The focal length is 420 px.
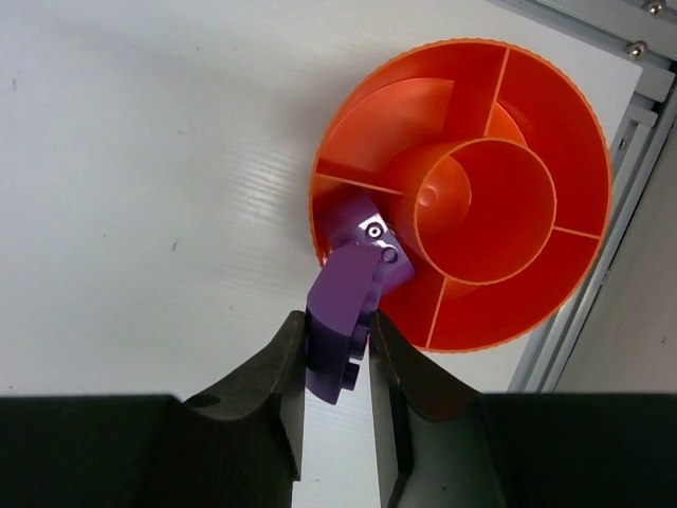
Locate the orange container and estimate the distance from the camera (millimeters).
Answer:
(530,95), 211 millimeters

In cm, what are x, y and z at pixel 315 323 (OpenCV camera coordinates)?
(-1.0, 2.0, 13.1)

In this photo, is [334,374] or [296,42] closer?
[334,374]

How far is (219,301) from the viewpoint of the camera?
29.1cm

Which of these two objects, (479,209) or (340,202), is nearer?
(340,202)

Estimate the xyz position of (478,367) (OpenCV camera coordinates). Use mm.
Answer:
(102, 84, 321)

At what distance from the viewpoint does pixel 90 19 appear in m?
0.25

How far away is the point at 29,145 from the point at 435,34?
267 millimetres

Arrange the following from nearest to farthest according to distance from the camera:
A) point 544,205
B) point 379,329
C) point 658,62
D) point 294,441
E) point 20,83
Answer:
point 294,441, point 379,329, point 544,205, point 20,83, point 658,62

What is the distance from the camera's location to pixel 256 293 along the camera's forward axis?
29.3 centimetres

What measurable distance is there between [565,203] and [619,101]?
0.12 m

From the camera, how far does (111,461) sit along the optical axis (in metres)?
0.03

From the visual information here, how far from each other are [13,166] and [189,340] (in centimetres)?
15.7

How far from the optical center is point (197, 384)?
30.3 cm

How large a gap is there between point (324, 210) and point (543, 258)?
0.12 m

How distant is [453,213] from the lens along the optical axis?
0.864 ft

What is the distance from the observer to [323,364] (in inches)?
5.28

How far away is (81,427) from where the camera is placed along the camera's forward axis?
0.03m
